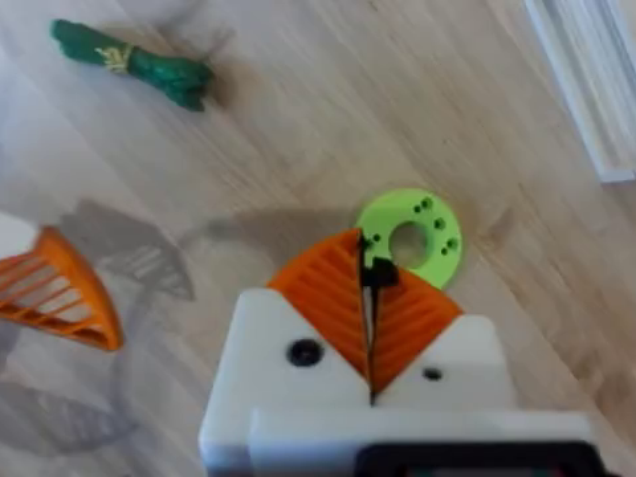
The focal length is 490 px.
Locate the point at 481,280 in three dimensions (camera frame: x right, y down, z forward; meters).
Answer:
(0.140, 0.036, 0.403)

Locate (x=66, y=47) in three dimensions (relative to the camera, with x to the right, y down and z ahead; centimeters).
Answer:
(-16.8, -12.9, 34.0)

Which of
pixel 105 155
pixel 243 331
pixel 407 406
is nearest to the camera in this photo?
pixel 407 406

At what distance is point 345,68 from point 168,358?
26.2 centimetres

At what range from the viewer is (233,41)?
1.221 feet

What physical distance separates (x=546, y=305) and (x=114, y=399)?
1.172 feet

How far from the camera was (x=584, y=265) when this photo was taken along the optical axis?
41.4 cm

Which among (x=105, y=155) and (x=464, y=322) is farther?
(x=105, y=155)

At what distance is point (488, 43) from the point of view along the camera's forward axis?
395 mm

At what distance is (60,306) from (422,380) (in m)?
0.154

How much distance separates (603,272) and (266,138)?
1.043 ft

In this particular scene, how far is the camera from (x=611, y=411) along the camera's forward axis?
0.423 metres

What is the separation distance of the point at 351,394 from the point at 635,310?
41.0 centimetres

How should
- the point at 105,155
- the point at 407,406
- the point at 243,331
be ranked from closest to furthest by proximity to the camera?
the point at 407,406
the point at 243,331
the point at 105,155

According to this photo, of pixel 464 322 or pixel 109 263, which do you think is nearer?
pixel 464 322

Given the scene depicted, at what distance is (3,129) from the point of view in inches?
14.09

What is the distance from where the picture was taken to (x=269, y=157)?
379 millimetres

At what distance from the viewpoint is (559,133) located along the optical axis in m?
0.406

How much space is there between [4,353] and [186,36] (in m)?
0.262

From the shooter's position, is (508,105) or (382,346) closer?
(382,346)

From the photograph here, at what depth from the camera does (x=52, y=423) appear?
1.216ft

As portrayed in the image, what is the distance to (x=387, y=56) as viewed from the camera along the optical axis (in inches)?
15.19

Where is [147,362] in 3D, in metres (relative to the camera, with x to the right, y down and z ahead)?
(-0.126, 0.093, 0.376)
